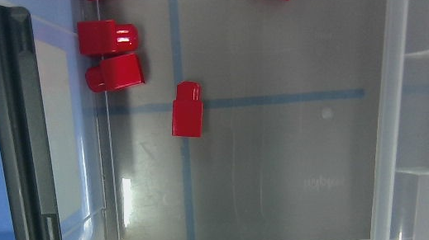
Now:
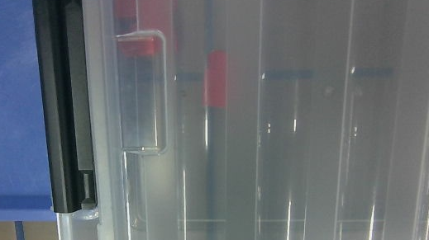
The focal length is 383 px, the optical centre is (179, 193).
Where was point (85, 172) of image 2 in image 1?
[48, 216]
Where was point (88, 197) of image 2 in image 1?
out of view
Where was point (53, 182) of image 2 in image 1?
[16, 228]
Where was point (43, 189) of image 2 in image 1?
hidden
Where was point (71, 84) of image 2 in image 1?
[28, 130]
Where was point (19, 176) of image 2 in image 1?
out of view
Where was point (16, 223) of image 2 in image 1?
out of view
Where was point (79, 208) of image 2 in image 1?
out of view
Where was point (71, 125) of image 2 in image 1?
[31, 171]
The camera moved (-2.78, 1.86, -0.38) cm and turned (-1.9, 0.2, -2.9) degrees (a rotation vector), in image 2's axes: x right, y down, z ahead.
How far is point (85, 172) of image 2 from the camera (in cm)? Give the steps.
Same point in image 1: (48, 216)
Lens distortion: small
Without the rotation = (48, 216) rotated by (1.9, -0.2, 2.9) degrees = (46, 197)
Disparity in x = 46 - 85 = -39 px
Pixels from centre = 46 - 179 = -133 px
Depth = (focal length · move right - pixels from centre · move ahead) / disparity = (383 · (-2.78) - (-133) · (-0.38)) / (-39) = (-1064.74 - 50.54) / (-39) = -1115.28 / (-39) = 28.6 cm
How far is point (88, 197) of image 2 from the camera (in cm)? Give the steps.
Same point in image 1: out of view, so can't triangulate
Depth by eye ≈ 29.4 cm
